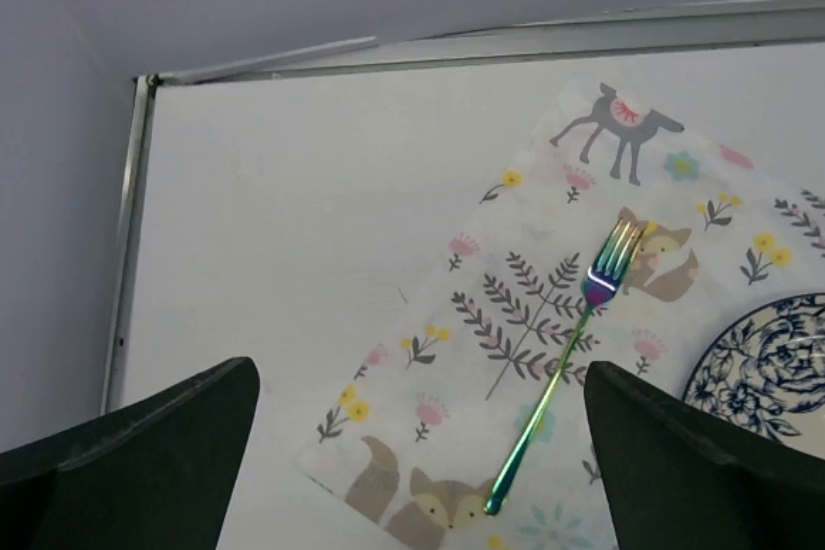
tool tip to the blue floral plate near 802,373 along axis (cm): 10.7
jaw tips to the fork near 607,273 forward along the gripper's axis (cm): 17.6
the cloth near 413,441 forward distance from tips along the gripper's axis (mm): 76
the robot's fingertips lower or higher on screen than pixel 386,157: lower
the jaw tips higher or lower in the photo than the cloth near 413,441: higher
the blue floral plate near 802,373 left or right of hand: right
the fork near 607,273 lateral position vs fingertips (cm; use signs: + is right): 11.7
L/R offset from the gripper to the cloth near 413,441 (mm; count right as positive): -13
